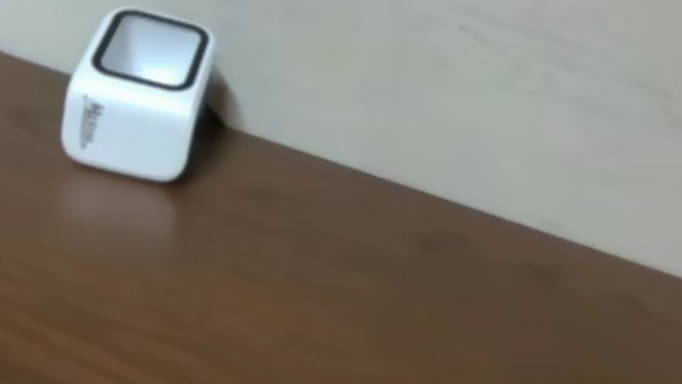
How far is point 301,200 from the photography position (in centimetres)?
55.1

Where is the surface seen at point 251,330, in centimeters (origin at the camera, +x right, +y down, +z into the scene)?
(-5.0, 7.8, 39.4)

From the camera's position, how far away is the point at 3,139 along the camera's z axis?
51.2 centimetres

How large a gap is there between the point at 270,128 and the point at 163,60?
5.86 inches

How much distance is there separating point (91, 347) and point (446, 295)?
0.781 feet

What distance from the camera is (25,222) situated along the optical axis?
0.429 metres

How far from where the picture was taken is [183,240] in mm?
456

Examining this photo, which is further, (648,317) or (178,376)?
(648,317)

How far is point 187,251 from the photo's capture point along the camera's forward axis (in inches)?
17.62

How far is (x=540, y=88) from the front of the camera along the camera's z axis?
0.580 meters

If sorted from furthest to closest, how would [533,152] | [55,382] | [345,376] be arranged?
[533,152], [345,376], [55,382]

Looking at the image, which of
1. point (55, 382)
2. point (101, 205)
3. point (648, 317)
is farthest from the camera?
point (648, 317)

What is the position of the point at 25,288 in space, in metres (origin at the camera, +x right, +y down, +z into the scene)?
(-0.168, 0.052, 0.376)

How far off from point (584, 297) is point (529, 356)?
0.115 m

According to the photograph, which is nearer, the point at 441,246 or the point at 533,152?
the point at 441,246

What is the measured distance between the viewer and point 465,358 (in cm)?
42.4

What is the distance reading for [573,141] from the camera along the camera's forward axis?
0.590 m

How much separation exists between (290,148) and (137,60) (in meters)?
0.166

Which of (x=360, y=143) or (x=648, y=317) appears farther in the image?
(x=360, y=143)

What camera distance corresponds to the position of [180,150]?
1.613ft

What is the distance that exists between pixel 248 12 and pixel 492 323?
32.9 cm

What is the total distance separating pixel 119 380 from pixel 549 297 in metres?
0.318

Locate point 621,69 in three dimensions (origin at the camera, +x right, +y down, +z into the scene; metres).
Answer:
(0.219, -0.095, 0.562)
